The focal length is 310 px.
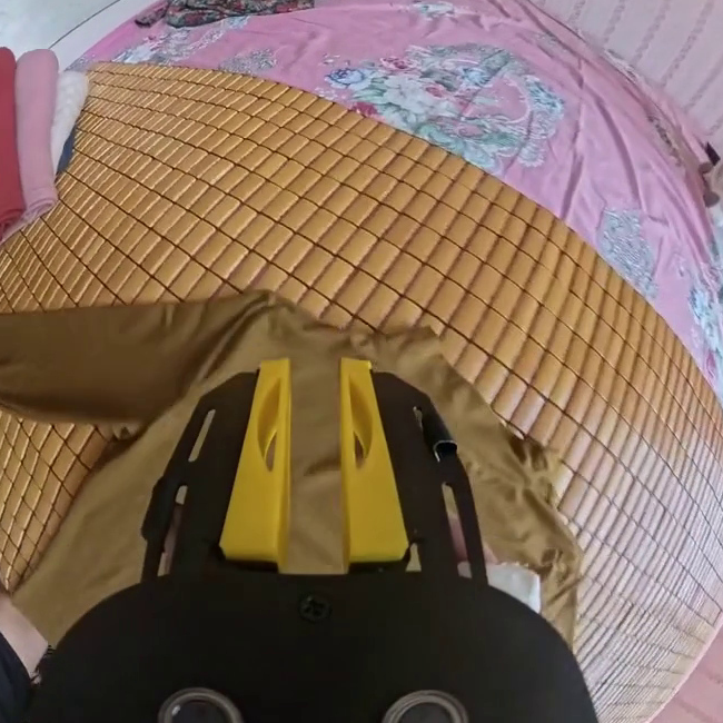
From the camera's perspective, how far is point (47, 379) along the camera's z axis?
0.210 meters

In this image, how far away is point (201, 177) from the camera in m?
0.261

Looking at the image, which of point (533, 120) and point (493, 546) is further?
point (533, 120)

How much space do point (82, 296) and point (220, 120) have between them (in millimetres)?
256

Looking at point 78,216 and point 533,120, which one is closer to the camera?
point 78,216

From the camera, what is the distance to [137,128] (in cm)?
27.7

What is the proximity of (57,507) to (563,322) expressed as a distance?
518 millimetres

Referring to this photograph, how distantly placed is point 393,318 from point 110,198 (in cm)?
34.1

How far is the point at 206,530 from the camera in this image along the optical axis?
56 millimetres

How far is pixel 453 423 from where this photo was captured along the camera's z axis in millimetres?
236

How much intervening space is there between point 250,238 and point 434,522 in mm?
264

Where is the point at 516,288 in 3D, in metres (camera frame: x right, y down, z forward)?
(0.140, -0.064, 0.260)

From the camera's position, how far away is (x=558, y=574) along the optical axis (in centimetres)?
21.7

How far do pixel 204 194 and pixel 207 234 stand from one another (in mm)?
53

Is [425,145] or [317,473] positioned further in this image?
[425,145]

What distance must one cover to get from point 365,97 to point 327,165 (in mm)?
137

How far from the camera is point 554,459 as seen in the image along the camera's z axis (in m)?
0.235

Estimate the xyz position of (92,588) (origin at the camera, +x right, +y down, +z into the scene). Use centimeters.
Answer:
(-24.7, 22.2, 17.5)

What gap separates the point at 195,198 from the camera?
0.839 feet

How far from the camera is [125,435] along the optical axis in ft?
0.697

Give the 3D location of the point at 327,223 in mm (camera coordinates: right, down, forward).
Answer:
(-28, -123, 261)
